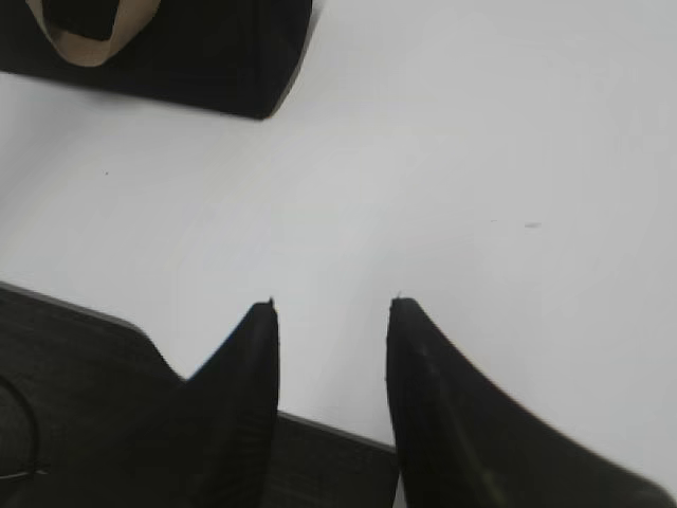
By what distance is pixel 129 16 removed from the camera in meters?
0.355

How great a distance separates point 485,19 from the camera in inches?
19.35

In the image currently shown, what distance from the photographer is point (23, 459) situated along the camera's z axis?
0.981m

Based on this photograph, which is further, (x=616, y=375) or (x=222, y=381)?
(x=616, y=375)

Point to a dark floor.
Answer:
(95, 402)

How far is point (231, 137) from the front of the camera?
1.344 feet

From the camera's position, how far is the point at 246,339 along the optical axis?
98 mm

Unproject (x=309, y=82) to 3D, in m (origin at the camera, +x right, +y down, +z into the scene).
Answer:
(-0.027, -0.130, 0.443)

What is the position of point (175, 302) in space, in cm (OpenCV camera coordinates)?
(-10.9, 4.4, 34.1)

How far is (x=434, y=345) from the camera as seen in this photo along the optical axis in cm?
9.6

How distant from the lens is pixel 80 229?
0.363m

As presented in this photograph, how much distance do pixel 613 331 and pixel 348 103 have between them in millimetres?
261

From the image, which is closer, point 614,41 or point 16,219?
point 16,219

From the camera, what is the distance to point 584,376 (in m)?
0.333

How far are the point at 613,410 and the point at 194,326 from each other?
0.267m

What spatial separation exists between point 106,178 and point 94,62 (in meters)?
0.082

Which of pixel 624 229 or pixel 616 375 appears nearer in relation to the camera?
pixel 616 375
